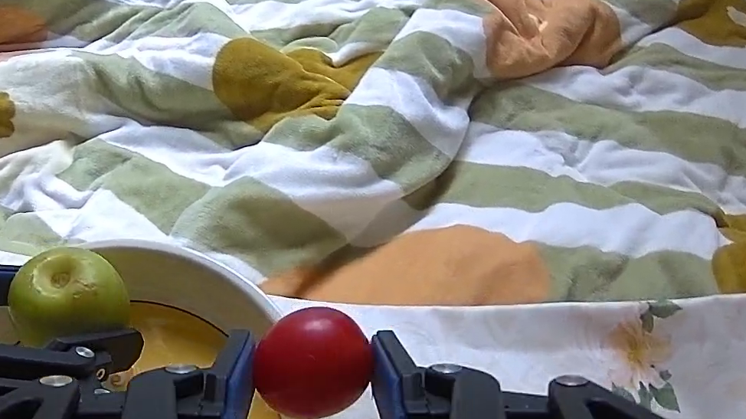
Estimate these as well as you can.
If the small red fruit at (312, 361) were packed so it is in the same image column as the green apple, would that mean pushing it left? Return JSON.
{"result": "yes"}

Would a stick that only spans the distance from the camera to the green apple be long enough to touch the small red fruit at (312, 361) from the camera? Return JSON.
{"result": "yes"}

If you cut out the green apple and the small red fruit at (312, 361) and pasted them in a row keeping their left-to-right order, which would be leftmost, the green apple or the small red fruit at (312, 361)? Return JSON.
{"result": "the green apple"}

